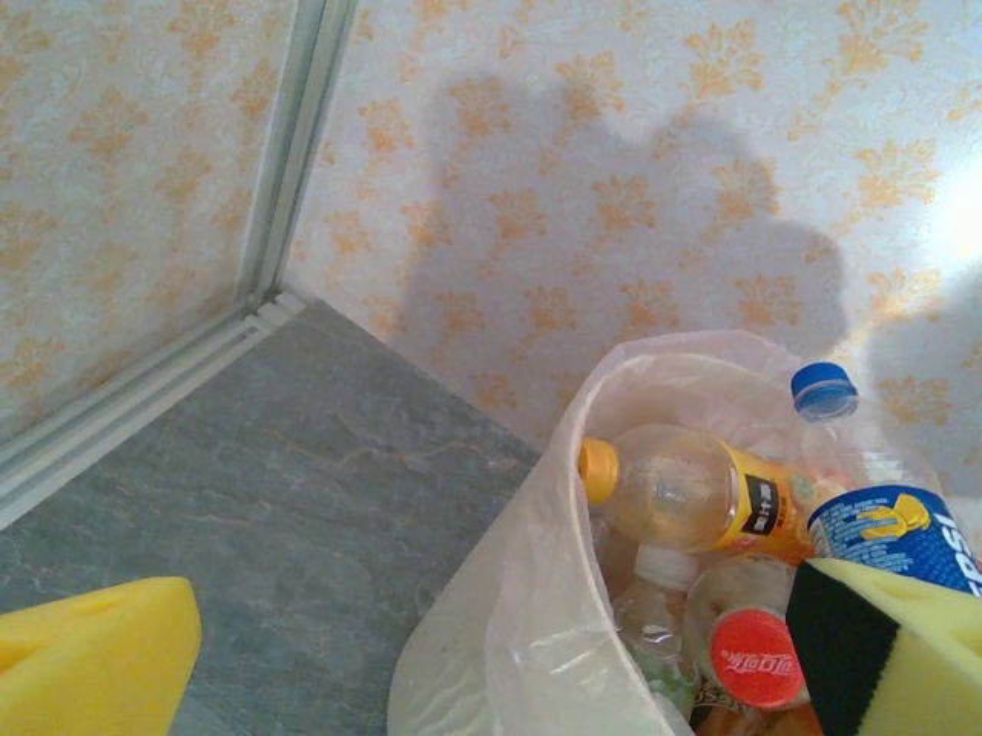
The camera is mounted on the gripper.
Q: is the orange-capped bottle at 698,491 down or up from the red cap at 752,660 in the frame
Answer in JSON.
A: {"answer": "up"}
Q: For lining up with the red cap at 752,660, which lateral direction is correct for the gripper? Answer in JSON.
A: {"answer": "right"}
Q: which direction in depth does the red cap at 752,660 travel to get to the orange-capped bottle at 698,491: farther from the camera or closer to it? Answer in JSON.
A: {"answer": "farther"}
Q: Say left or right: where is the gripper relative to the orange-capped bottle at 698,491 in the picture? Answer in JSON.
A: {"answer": "left"}
